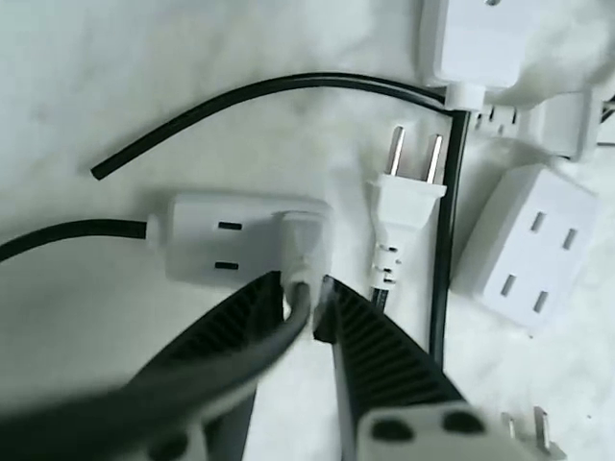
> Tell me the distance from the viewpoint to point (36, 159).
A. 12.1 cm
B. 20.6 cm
A
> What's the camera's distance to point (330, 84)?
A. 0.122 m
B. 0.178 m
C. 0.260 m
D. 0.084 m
A
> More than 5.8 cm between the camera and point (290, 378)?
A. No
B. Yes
B
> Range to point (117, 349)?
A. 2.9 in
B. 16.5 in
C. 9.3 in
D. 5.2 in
D
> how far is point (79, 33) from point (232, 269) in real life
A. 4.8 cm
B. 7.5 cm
B
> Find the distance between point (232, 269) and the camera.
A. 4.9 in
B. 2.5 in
A
